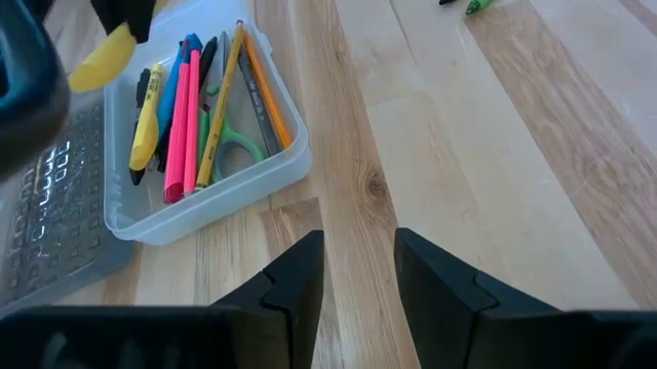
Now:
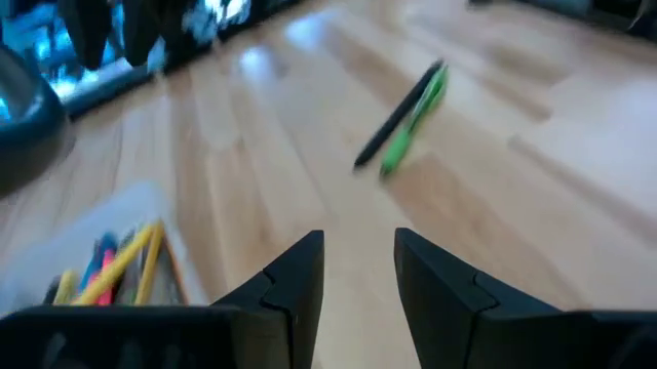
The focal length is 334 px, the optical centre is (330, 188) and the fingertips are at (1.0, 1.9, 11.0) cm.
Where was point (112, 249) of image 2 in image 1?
[198, 51]
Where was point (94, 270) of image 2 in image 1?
[181, 63]
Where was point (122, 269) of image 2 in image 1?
[208, 64]
